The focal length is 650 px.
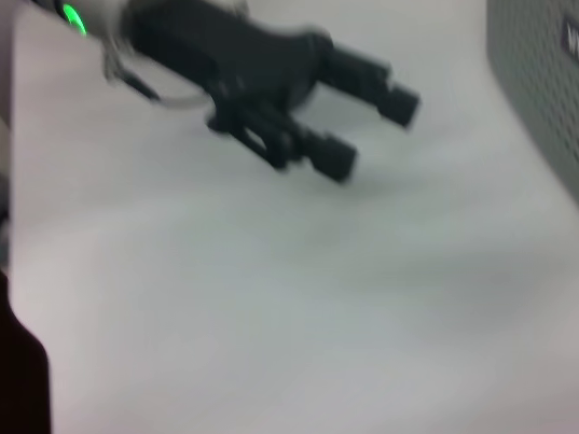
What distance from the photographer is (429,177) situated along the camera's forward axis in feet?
1.420

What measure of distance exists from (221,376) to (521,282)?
0.177 metres

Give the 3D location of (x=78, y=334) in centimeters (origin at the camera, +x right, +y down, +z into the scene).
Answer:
(-12.9, 7.2, 40.7)

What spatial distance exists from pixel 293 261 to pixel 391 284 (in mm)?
65

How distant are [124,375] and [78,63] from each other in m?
0.350

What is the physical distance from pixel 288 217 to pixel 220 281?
0.209 feet

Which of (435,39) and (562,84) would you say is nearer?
(562,84)

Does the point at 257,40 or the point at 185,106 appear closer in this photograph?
the point at 257,40

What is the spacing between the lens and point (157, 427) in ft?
1.157

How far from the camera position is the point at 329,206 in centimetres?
43.5

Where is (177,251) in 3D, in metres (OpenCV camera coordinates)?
(-0.074, 0.023, 0.436)

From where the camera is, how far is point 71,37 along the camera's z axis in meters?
0.650

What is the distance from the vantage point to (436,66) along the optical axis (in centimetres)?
50.7

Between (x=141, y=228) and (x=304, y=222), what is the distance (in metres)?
0.116

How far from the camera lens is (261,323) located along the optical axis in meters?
0.384

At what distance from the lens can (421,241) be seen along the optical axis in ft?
1.311

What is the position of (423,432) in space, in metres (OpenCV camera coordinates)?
(0.066, 0.107, 0.321)

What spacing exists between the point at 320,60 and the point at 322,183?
96mm

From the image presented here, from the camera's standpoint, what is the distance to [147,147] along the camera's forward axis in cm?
51.6

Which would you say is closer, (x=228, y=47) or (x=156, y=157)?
(x=228, y=47)

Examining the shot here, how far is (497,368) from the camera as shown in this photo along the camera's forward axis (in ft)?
1.101
